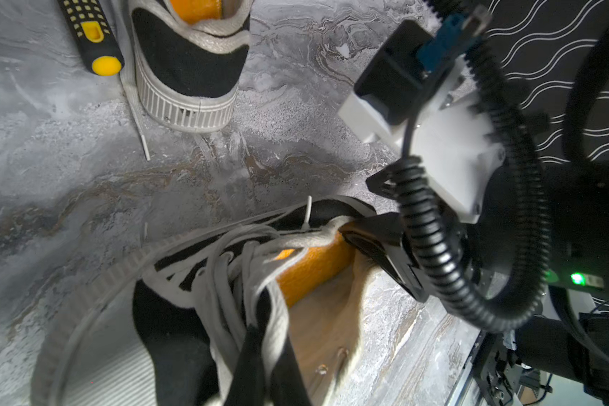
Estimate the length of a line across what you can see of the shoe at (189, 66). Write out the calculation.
True size ≈ 7.2 cm
Opposite edges: (135, 66), (243, 66)
Size in the image = 243 - 135 = 108 px
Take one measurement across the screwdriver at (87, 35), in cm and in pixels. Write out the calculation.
True size ≈ 2.3 cm
Opposite edges: (75, 41), (109, 27)
Size in the image = √((109 - 75)² + (41 - 27)²) = 37 px
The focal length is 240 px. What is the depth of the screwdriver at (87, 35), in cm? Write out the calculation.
Depth = focal length · true size / size in the image = 240 · 2.3 / 37 = 14.9 cm
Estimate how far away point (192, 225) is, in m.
0.191
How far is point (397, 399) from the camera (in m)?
0.250
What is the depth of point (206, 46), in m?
0.138
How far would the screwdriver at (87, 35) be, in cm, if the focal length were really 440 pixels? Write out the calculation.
Depth = focal length · true size / size in the image = 440 · 2.3 / 37 = 27.4 cm
